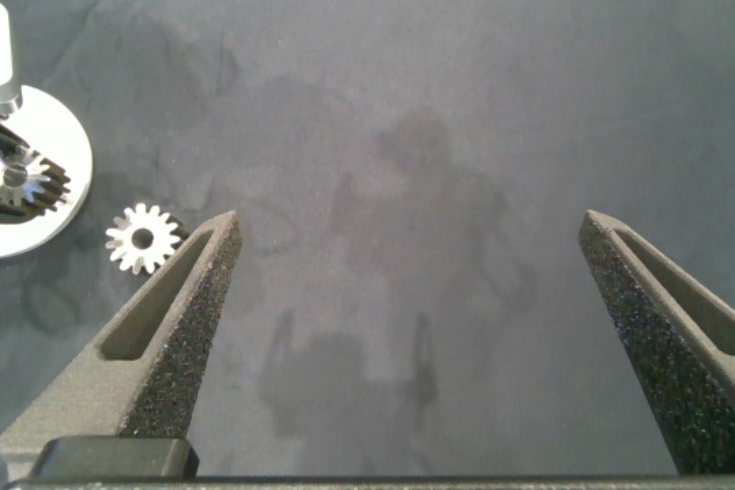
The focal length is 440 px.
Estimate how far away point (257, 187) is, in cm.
35.8
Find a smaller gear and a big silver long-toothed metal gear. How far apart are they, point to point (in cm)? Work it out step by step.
Smaller gear: at (147, 236), depth ≈ 32.9 cm
Big silver long-toothed metal gear: at (23, 178), depth ≈ 30.2 cm
Gap across the image ≈ 8.3 cm
Depth gap = 32.9 - 30.2 = 2.7 cm
Total distance = √(gap across the image² + depth gap²) = √(8.3² + 2.7²) = 8.7 cm
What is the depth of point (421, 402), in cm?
34.1
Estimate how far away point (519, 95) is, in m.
0.391
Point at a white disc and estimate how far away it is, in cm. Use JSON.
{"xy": [44, 121], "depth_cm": 34.1}
